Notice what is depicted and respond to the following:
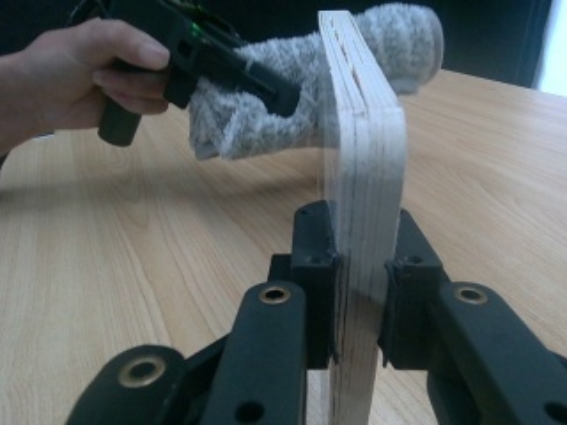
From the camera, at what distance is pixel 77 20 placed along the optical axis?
26.4 centimetres

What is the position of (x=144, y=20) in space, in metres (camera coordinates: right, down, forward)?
(-0.077, -0.107, 0.221)

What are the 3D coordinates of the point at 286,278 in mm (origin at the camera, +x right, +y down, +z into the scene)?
(1, 15, 85)

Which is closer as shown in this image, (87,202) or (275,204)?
(275,204)

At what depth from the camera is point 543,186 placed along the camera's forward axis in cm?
27.4

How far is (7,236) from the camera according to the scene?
285 millimetres

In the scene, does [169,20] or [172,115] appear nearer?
[169,20]

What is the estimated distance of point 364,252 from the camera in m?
0.073

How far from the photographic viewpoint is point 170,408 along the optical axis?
5.3 centimetres

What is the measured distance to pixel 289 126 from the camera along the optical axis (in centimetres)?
24.6

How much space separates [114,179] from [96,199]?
0.107ft

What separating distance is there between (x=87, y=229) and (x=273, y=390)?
10.55 inches

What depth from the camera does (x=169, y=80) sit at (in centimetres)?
24.9

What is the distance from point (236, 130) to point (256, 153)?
2.0cm

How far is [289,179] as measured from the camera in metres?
0.319

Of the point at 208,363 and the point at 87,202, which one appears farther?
the point at 87,202

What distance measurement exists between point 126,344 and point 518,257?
8.46 inches
